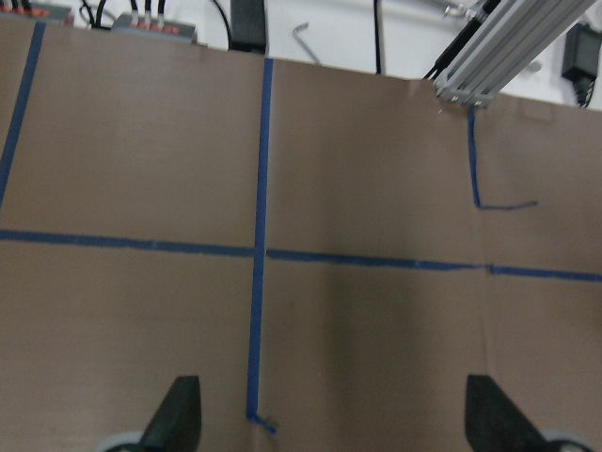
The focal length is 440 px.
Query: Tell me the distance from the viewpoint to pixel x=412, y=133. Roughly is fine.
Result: 508 mm
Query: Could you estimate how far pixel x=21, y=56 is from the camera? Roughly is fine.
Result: 436 mm
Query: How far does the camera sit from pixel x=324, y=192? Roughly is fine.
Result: 462 mm
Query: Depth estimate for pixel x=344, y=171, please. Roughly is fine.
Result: 474 mm
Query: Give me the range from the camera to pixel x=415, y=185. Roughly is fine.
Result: 488 mm
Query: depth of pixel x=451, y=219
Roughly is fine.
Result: 485 mm
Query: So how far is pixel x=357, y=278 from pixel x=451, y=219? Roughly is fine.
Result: 132 mm
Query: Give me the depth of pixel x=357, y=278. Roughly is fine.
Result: 442 mm
